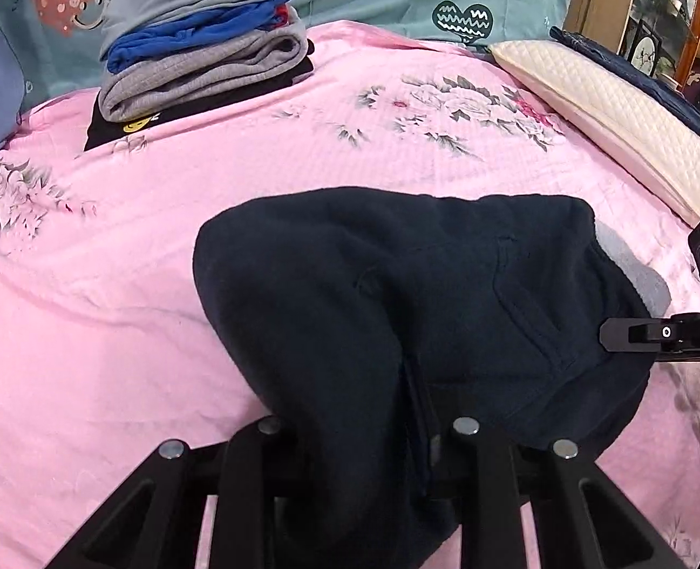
<question>What is the depth value of the spot at (336,410)?</question>
<answer>9.3cm</answer>
<question>what is distance of the spot at (196,151) to the camera</question>
<answer>28.1cm</answer>
<question>What is the distance between the spot at (580,302) and the spot at (555,374), measured point to point?</question>
<answer>4.3cm</answer>
<question>Where along the depth axis is the spot at (345,465), counting from the camera?</question>
<answer>8.5cm</answer>
<question>I'm wondering how far the spot at (336,410) is from the spot at (196,151).</question>
<answer>29.0cm</answer>
